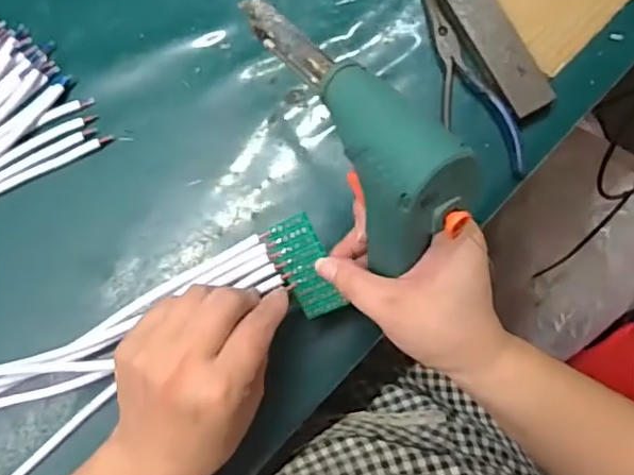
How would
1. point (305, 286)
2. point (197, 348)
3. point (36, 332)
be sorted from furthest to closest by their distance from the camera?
point (36, 332)
point (305, 286)
point (197, 348)

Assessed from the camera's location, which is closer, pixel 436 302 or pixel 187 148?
pixel 436 302

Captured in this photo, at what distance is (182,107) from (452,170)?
9.27 inches

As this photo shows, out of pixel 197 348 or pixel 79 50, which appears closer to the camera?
pixel 197 348

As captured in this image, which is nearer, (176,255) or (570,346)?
(176,255)

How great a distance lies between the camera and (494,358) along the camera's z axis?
0.343 meters

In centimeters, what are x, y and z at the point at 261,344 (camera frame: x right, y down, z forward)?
(-3.0, 5.8, 32.4)

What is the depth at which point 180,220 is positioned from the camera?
16.88 inches

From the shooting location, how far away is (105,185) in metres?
0.427

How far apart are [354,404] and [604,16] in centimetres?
34.6

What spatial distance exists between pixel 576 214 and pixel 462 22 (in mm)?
337

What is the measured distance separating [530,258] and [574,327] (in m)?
0.104

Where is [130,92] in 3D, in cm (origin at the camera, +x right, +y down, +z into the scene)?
(-13.4, -10.3, 43.8)

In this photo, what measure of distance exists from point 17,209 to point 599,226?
58.3 centimetres

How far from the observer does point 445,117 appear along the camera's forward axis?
0.434m

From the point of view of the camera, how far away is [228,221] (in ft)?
1.407

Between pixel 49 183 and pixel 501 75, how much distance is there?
322 millimetres

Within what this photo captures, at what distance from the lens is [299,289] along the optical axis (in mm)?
374

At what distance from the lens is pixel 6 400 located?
406 millimetres

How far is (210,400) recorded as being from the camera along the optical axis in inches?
11.63

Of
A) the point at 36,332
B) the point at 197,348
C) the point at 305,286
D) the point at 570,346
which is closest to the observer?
the point at 197,348

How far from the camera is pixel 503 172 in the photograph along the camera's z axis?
1.406ft

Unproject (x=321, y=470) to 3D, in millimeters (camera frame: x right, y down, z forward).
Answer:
(3, 166, 425)
